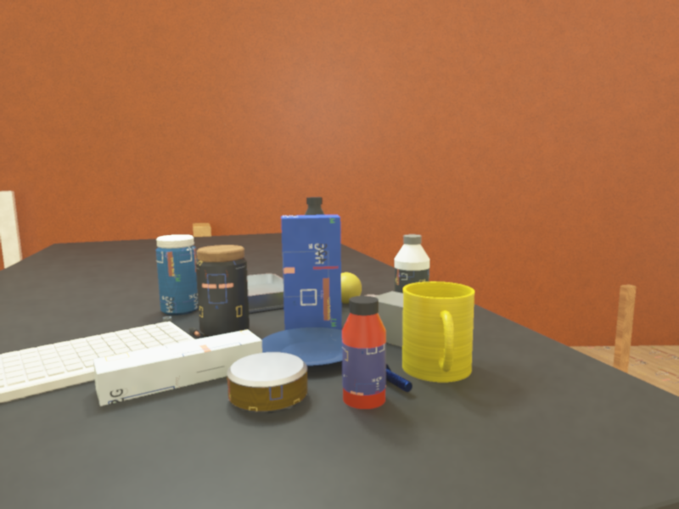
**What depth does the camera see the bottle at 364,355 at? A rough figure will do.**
approximately 48 centimeters

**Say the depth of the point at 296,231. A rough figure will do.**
approximately 68 centimeters

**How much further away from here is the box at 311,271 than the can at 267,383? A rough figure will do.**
approximately 22 centimeters

